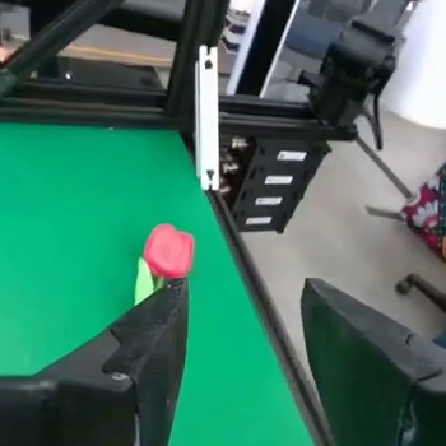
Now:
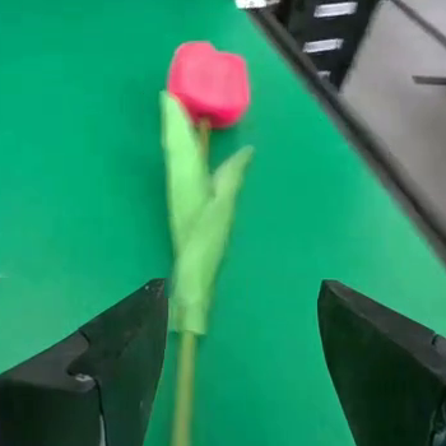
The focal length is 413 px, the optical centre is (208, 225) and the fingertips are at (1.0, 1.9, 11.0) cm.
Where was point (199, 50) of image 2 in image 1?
[166, 231]
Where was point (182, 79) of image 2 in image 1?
[152, 249]
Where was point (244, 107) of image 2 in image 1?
[187, 270]
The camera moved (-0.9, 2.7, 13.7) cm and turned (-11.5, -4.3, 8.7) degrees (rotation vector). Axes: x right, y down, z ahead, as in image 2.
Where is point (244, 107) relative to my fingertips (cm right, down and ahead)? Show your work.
In image 1: (187, 270)
Lens distortion: small
With the camera's turn undone = (187, 270) rotated by (11.5, 4.3, -8.7) degrees = (219, 187)
Shift in y = 187 − 107 = 80 px
Pixels from centre = 187 − 225 = -38 px
Depth = (focal length × move down − pixels from centre × move ahead) ÷ shift = (413 × 2.7 − (-38) × 13.7) ÷ 80 = (1115.1 − (-520.6)) ÷ 80 = 1635.7 ÷ 80 = 20.4 cm
Right of the camera = (x − centre x) × depth ÷ focal length = (244 − 208) × 20.4 ÷ 413 = 1.8 cm
Down from the camera = (y − centre y) × depth ÷ focal length = (107 − 225) × 20.4 ÷ 413 = -5.8 cm
Offset = (right, down, depth) − fingertips = (1.8, -5.8, 20.4) − (1.0, 1.9, 11.0) = (0.8, -7.7, 9.4) cm
Between the fingers? no
